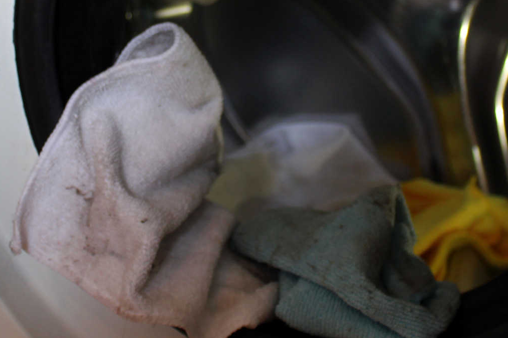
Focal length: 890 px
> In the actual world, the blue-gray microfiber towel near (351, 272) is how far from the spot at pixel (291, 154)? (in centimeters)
22.3 cm
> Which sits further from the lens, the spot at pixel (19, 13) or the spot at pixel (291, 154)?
the spot at pixel (291, 154)
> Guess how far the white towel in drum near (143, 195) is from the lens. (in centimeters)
49.0 cm
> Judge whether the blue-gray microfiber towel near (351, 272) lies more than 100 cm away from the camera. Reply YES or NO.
NO
